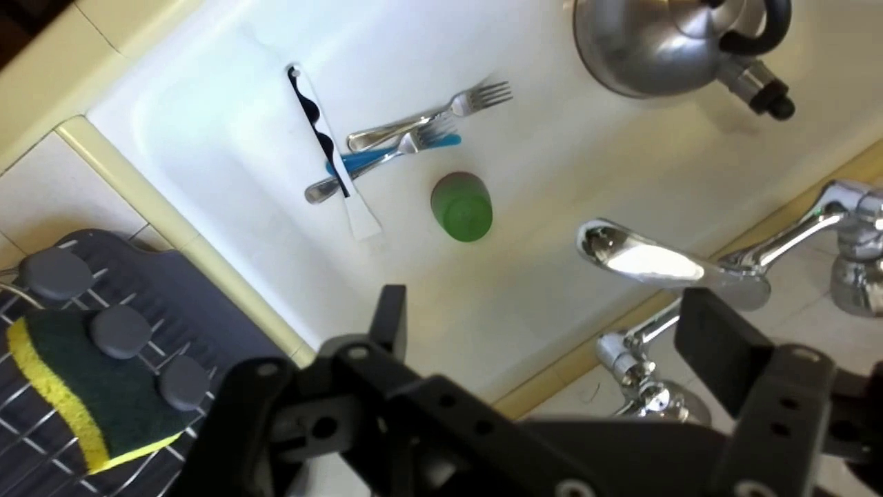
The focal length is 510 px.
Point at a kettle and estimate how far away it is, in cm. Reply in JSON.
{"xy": [657, 45], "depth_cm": 54.3}
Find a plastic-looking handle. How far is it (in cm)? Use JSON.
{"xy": [737, 43], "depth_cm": 49.5}
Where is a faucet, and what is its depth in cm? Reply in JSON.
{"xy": [623, 252], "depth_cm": 30.8}
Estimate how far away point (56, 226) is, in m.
0.471
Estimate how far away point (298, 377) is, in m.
0.112
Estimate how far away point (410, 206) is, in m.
0.669
